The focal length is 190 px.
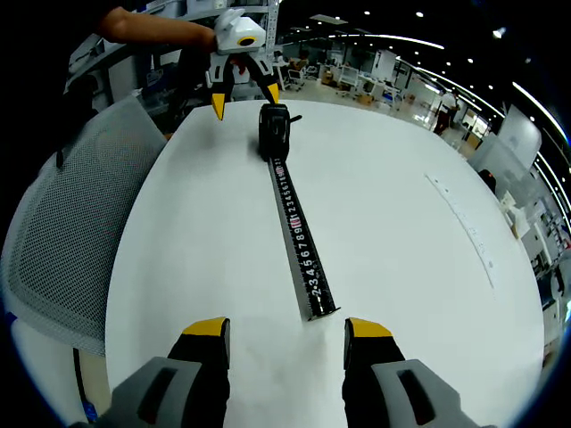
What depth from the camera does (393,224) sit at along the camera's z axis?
237 millimetres

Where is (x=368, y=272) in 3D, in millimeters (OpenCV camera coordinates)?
(88, 49, 190)

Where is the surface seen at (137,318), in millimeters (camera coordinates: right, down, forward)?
(-150, 91, 127)

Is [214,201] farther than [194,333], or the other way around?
[214,201]

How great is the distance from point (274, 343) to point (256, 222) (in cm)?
13.2

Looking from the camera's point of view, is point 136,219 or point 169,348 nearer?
point 169,348

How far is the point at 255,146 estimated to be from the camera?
319 mm

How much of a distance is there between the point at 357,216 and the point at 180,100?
113.8 centimetres

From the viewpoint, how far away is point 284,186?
0.244m

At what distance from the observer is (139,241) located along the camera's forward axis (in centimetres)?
18.0

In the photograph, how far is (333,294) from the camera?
0.172 meters

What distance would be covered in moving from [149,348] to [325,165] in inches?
13.59

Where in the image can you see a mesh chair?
(76, 223)

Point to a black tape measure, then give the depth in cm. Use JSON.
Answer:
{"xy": [274, 124], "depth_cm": 25.0}

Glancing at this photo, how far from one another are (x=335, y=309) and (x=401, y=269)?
0.106 metres

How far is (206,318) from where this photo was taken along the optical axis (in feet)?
0.473

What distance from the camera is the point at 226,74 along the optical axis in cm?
23.4

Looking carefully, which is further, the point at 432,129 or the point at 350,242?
the point at 432,129

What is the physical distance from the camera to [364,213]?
24.2 cm
